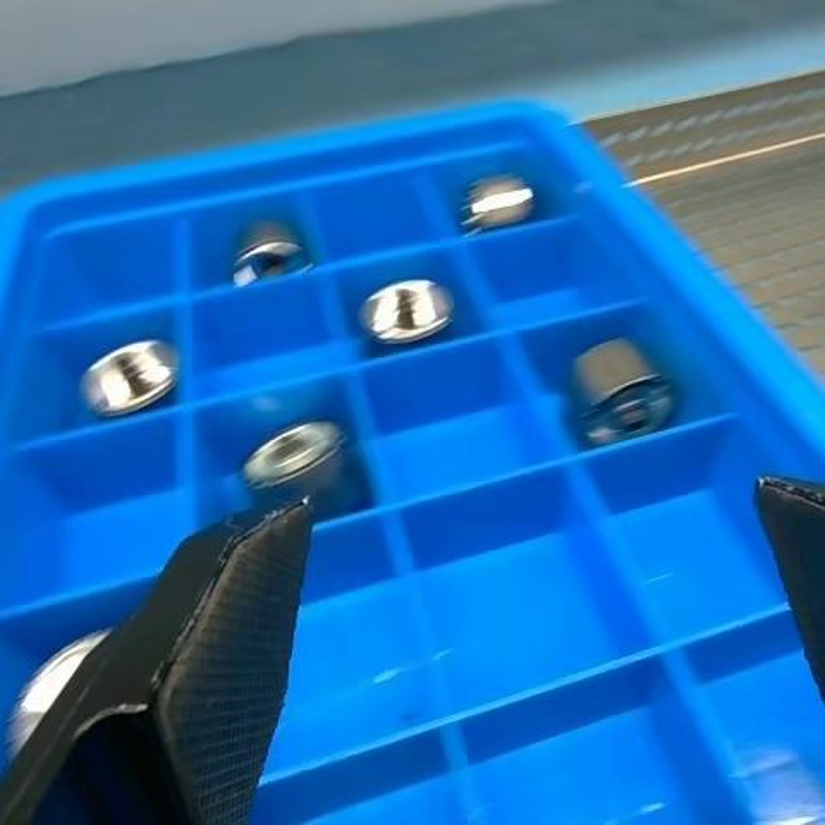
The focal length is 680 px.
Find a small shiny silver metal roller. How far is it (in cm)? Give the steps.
Pixel: (133, 377)
Opposite edges: (87, 400), (176, 355)
Size in pixels = sqrt((176 - 87)^2 + (400 - 355)^2) = 100 px
Physical size ≈ 3.3 cm
Depth = focal length * physical size / size in pixels = 680 * 3.3 / 100 = 22.4 cm
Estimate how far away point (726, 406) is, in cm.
20.2
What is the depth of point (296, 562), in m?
0.097
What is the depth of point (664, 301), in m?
0.222
